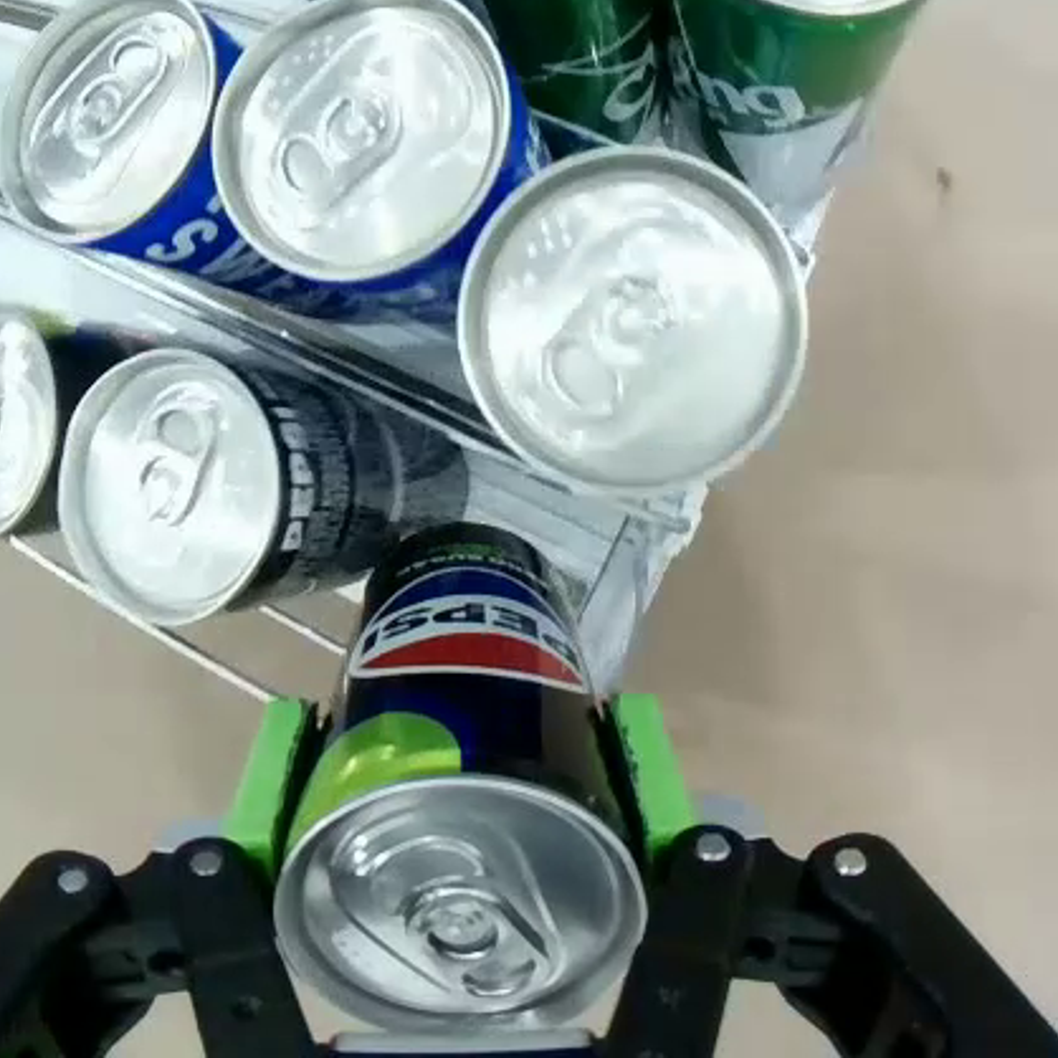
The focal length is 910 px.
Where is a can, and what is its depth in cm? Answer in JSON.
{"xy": [456, 887], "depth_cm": 10.7}
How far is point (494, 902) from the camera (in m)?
0.108
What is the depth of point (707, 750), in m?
0.269
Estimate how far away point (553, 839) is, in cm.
10.7
